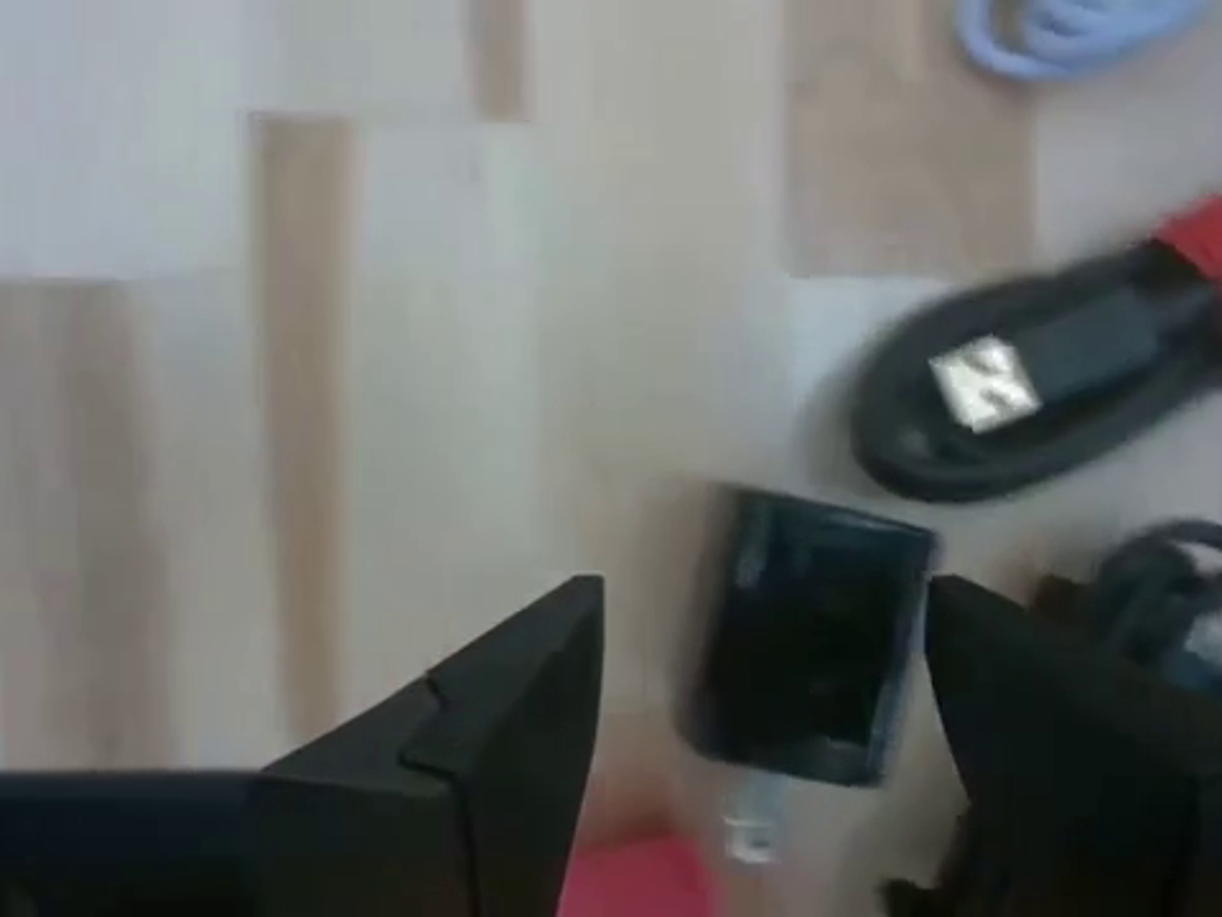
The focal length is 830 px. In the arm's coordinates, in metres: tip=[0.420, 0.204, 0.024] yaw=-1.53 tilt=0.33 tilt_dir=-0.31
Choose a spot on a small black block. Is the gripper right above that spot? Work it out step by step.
Small black block: at (808, 632)
Spot straight below the gripper: (738, 569)
Error right in the picture: about 0.012 m
Error up in the picture: about -0.010 m
Picture right, in the arm's axes = (cos(yaw), sin(yaw)) = (cos(-1.53), sin(-1.53)) = (0.041, -0.999)
Picture up, in the arm's axes = (-sin(yaw), cos(yaw)) = (0.999, 0.041)
Move = error right * picture right + error up * picture up = 0.012 * (0.041, -0.999) + (-0.010) * (0.999, 0.041) = (-0.009, -0.012) m
Target = tip + move = (0.420, 0.204) + (-0.009, -0.012) = (0.411, 0.192) m
Distance to move = sqrt((-0.009)^2 + (-0.012)^2) = 0.015 m
Lined up (within 0.02 m)? 0.015 < 0.02, so yes
